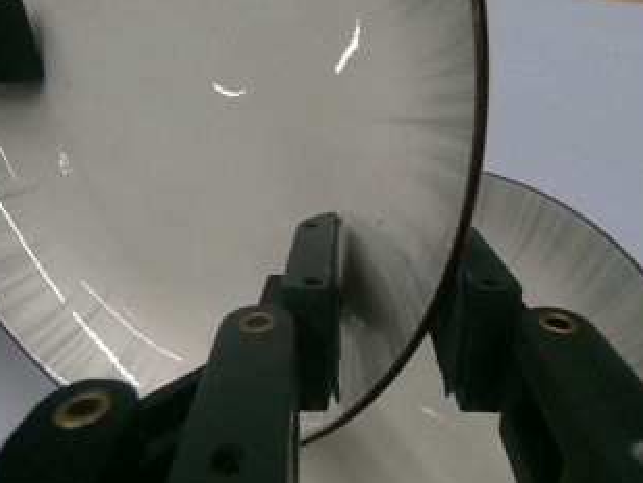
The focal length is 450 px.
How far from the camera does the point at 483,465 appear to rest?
124 mm

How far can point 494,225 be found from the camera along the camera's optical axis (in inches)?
6.35

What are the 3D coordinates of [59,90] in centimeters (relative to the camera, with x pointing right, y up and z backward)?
(-8.0, 4.6, -14.2)

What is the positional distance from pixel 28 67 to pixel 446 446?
0.166 meters

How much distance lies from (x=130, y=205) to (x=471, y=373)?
115 mm

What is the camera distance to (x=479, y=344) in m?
0.071

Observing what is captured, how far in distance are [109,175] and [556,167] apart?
0.640 feet

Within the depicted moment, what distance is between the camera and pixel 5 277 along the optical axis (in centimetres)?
15.0

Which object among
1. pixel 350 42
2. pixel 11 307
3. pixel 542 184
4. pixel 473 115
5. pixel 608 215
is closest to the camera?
pixel 473 115

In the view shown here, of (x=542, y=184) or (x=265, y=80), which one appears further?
(x=542, y=184)

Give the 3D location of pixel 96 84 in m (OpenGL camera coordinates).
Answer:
(-0.065, 0.046, -0.135)

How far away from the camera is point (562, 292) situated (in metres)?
0.129

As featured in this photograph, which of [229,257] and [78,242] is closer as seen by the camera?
[229,257]

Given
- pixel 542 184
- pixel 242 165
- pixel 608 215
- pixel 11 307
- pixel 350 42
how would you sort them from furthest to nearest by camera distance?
pixel 542 184
pixel 608 215
pixel 11 307
pixel 242 165
pixel 350 42

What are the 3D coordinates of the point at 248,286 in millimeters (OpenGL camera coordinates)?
(-19, -12, -122)

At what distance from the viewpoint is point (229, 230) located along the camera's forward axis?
123 mm

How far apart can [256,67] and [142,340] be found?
93 mm

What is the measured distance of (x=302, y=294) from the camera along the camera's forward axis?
0.071m

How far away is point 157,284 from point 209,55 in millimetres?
71

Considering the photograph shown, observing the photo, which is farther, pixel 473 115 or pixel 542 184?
pixel 542 184

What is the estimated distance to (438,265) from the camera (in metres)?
0.074

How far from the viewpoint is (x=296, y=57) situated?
9.8cm

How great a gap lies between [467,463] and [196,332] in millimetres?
88
